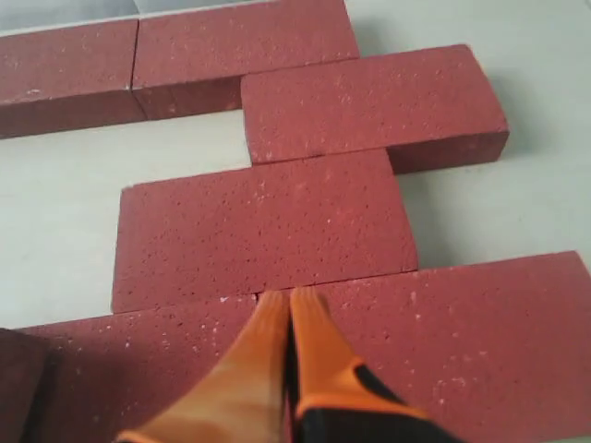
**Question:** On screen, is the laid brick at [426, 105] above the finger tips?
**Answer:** Yes.

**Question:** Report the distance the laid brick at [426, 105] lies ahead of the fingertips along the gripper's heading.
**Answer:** 32.6 cm.

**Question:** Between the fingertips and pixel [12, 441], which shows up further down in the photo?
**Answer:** Pixel [12, 441] is further down in the photo.

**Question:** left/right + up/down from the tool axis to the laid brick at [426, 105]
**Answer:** Needs 12.7 cm to the right and 0.8 cm up to point at the laid brick at [426, 105].

